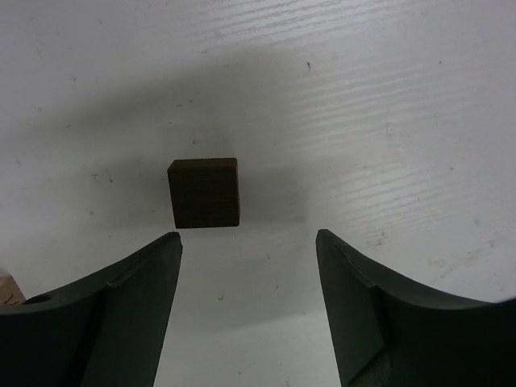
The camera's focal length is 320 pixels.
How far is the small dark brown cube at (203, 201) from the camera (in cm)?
14.6
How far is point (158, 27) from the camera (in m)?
0.127
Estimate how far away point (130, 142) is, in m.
0.145
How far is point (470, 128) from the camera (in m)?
0.147
